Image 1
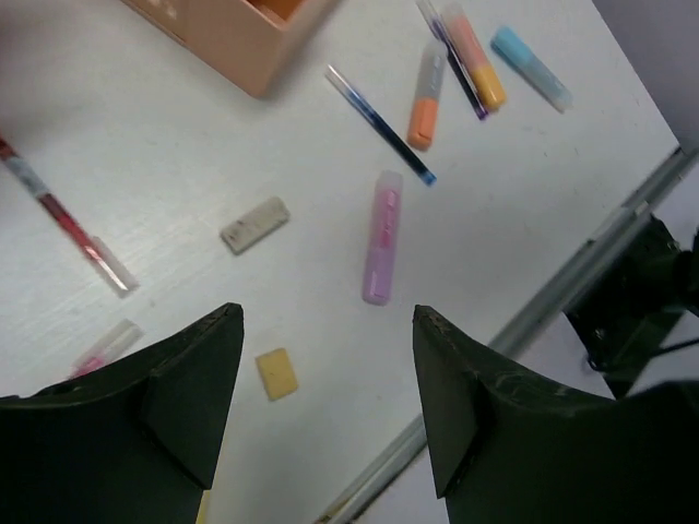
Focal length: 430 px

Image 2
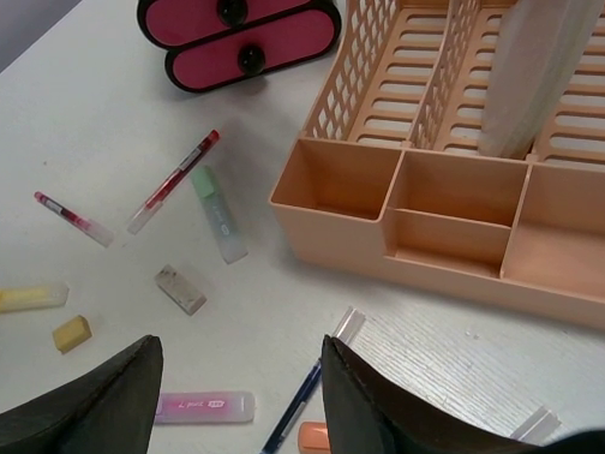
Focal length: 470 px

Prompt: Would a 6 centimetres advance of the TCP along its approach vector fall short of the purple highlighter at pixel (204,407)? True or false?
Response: True

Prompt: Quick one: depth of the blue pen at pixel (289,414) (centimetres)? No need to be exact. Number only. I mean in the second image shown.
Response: 35

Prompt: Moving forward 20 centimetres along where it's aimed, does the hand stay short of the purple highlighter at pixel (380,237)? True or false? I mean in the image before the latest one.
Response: False

